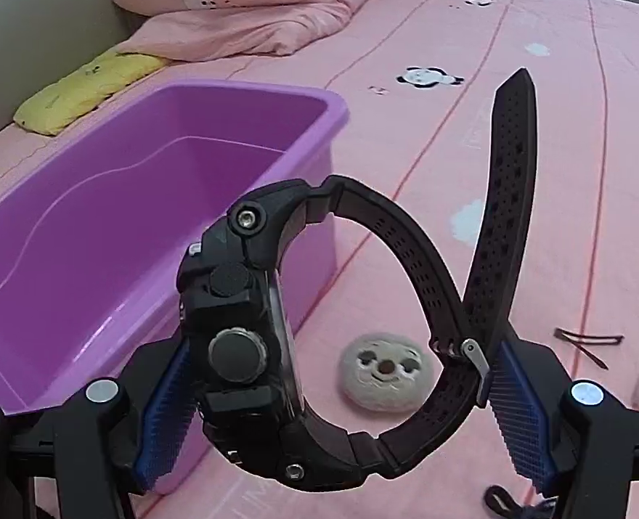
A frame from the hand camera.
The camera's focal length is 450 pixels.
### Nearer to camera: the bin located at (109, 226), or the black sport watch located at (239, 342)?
The black sport watch

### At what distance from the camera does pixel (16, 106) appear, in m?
0.953 meters

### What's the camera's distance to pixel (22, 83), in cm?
94.0 centimeters

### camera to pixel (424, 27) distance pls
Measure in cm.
97.2 centimeters

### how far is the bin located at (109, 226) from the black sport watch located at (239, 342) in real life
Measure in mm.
418 millimeters

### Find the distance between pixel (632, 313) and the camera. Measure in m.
0.360 meters

